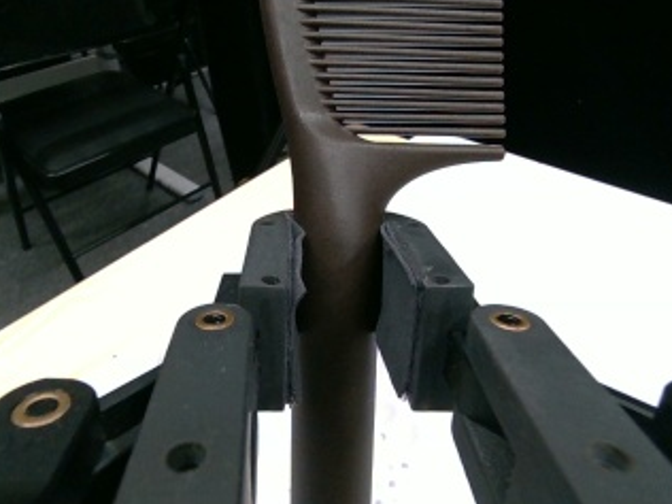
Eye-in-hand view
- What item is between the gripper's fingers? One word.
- Comb
- depth from camera for the comb at (337,230)
- 3.9 inches
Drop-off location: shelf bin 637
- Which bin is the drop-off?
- The drop-off is shelf bin 637.
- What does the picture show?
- A dark brown comb is held upright between the two black fingers of a gripper, in front of a white tabletop.
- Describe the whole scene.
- A black two-fingered gripper holds a dark brown comb by its handle, with the teeth at the top pointing right. Behind it is a bright white table with a light wood-coloured edge. A black folding chair stands on a dark floor at the left, and the background at the upper right is black.
